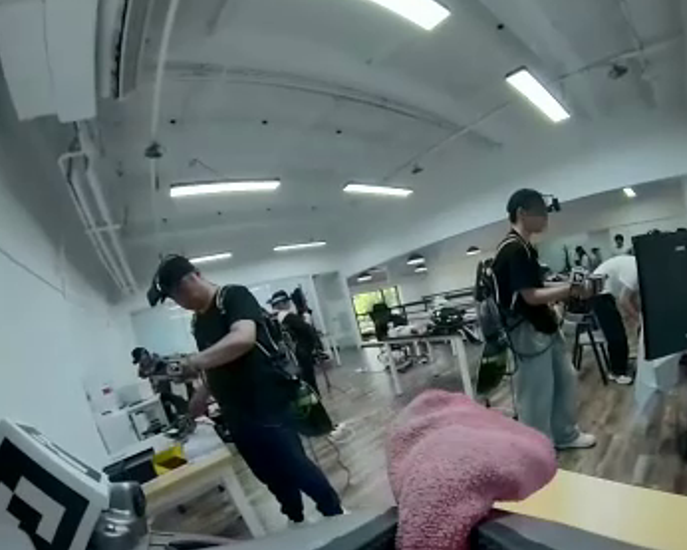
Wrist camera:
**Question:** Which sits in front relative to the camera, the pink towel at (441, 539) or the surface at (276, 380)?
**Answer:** pink towel at (441, 539)

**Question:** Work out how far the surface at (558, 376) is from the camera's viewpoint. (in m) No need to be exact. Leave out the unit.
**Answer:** 1.3

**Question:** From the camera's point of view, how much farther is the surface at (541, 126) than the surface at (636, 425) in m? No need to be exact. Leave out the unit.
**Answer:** 2.7

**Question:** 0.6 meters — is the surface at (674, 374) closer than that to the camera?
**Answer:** no

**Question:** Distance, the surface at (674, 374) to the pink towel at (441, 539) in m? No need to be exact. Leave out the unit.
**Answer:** 2.3

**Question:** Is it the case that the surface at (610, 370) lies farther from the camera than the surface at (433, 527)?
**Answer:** yes

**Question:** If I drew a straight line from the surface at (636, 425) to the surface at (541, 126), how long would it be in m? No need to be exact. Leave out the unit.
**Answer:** 4.3

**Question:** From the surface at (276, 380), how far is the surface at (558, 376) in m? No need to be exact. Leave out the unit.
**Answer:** 1.5

